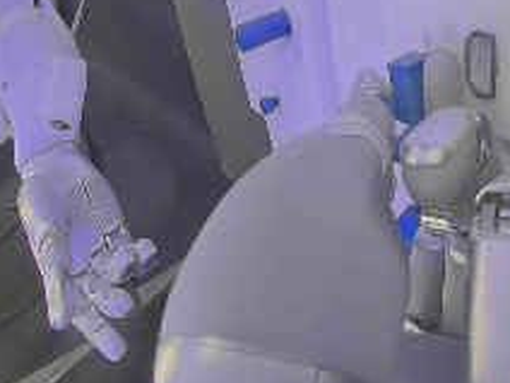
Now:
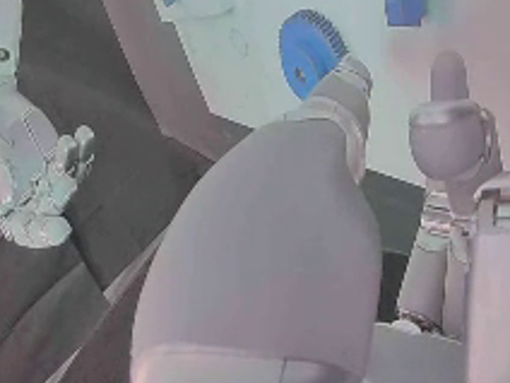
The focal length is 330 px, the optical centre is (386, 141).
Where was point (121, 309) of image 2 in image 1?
[151, 312]
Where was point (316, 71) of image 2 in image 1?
hidden
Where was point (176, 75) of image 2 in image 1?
[255, 149]
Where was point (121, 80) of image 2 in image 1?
[187, 98]
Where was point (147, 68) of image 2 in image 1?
[222, 120]
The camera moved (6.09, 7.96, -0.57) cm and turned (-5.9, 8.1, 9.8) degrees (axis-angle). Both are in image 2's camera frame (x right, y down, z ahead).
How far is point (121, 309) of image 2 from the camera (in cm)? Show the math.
Same point in image 1: (151, 312)
Lens distortion: too large to triangulate
Depth by eye ≈ 99.9 cm
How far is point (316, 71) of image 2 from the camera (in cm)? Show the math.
Same point in image 1: hidden, so can't triangulate
Depth by eye ≈ 20.3 cm
